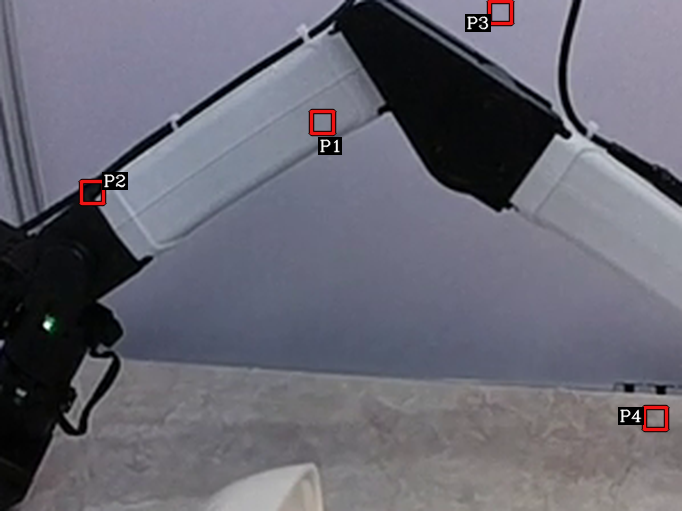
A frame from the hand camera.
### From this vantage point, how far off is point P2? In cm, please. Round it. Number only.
48

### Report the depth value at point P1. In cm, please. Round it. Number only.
44

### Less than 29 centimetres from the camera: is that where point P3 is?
nope

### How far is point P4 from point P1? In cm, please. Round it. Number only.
38

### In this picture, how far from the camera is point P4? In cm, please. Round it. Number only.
62

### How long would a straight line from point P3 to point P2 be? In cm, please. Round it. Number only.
39

